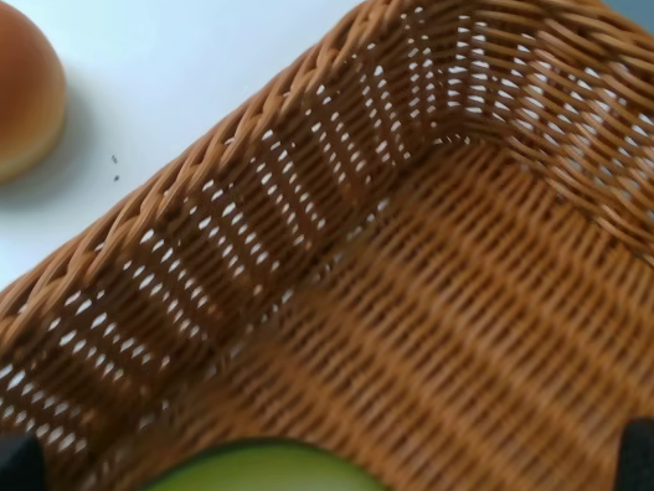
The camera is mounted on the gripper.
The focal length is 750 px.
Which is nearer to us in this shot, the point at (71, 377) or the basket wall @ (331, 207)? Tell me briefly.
Pretty sure it's the point at (71, 377).
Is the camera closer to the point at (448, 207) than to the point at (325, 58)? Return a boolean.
false
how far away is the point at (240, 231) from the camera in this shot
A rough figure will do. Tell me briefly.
I'd estimate 23 centimetres.
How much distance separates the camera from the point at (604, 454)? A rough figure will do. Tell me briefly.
Roughly 25 centimetres from the viewpoint.
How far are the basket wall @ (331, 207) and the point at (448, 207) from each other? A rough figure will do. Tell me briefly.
I get 5 centimetres.
